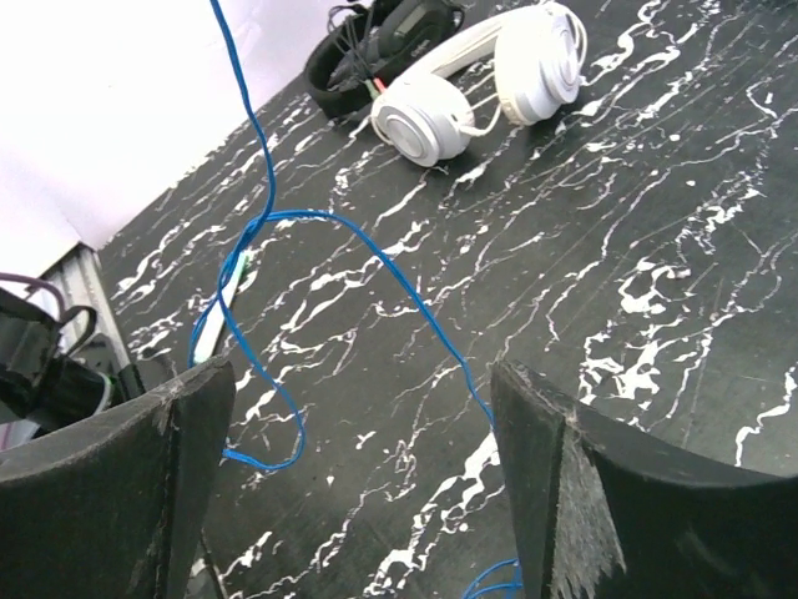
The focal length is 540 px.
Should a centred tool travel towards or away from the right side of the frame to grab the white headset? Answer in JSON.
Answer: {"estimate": "towards"}
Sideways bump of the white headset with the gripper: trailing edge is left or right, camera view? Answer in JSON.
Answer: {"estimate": "left"}
